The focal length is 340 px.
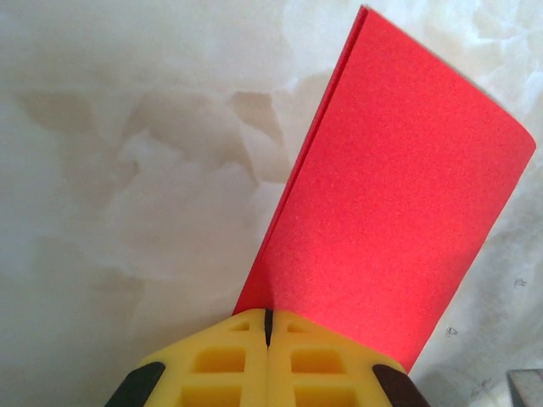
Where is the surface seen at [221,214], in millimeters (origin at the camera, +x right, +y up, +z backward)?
(-10, -2, -77)

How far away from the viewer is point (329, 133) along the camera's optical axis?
0.271 ft

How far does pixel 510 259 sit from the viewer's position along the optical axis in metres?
0.158

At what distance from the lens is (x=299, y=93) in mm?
76

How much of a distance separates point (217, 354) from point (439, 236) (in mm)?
89

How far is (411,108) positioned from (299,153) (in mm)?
37

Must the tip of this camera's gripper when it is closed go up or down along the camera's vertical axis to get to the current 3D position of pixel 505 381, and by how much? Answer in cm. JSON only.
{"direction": "down", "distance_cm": 8.1}

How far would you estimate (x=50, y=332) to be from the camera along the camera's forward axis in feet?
0.222

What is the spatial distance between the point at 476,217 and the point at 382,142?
6.5cm

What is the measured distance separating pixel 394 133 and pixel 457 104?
0.026 metres

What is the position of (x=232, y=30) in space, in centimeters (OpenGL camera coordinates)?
(-0.6, 3.4, -6.4)

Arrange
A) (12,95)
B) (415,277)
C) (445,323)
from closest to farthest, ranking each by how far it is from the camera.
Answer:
(12,95) → (415,277) → (445,323)

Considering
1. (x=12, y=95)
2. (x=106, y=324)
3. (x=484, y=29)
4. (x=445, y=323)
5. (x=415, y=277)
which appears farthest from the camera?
(x=445, y=323)

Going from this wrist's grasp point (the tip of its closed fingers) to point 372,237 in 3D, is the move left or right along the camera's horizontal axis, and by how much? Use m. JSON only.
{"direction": "right", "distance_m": 0.032}

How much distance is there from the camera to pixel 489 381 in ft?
0.663

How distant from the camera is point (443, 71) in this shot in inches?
3.67

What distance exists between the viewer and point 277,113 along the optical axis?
7.5 cm

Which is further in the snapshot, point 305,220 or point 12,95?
point 305,220

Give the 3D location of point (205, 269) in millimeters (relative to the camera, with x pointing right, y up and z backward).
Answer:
(-14, -15, -80)

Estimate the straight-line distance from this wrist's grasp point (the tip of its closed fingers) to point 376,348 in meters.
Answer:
0.055

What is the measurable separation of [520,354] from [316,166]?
225 millimetres

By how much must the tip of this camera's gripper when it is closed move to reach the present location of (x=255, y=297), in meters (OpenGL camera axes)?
(-0.004, 0.010, 0.004)

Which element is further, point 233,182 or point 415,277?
point 415,277

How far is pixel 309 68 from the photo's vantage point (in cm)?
7.5

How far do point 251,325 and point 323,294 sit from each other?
1.13 inches

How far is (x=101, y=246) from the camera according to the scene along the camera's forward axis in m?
0.067

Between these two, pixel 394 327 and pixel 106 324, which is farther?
pixel 394 327
